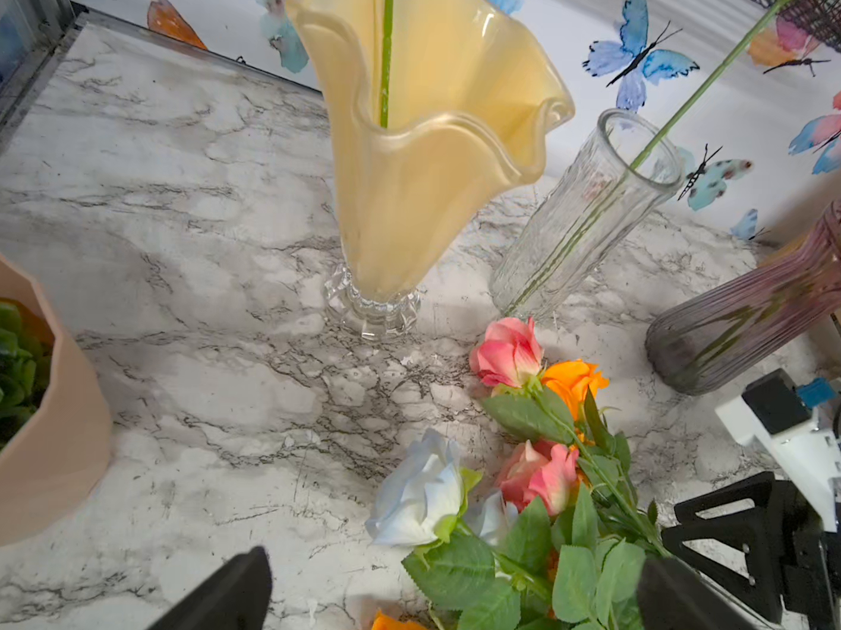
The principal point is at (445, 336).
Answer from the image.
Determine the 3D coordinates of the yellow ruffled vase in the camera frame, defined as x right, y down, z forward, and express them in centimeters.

[1.5, -15.2, 25.1]

